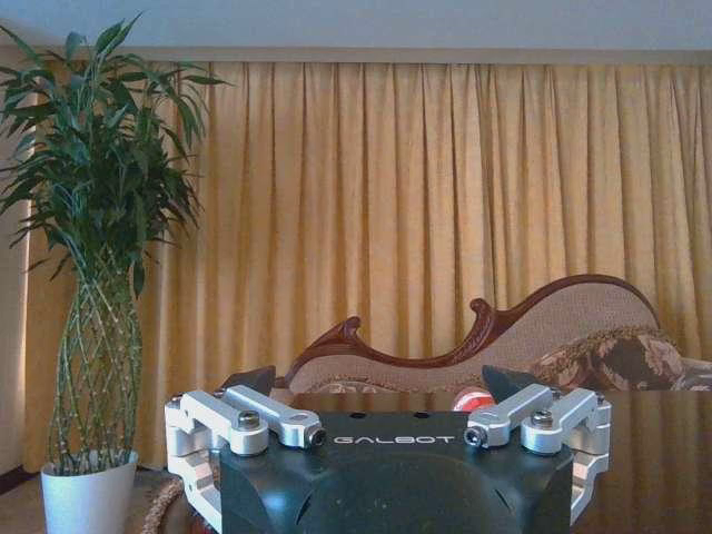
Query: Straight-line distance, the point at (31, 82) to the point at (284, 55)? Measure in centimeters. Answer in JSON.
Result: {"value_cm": 120.8}
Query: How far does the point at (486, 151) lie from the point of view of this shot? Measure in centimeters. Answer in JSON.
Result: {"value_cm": 250.4}
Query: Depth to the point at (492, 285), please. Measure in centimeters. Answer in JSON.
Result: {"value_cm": 245.7}
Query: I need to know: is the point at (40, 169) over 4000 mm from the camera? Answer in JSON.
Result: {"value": false}
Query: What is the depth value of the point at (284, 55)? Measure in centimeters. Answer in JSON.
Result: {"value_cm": 242.8}
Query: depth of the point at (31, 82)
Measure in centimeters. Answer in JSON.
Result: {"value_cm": 181.5}
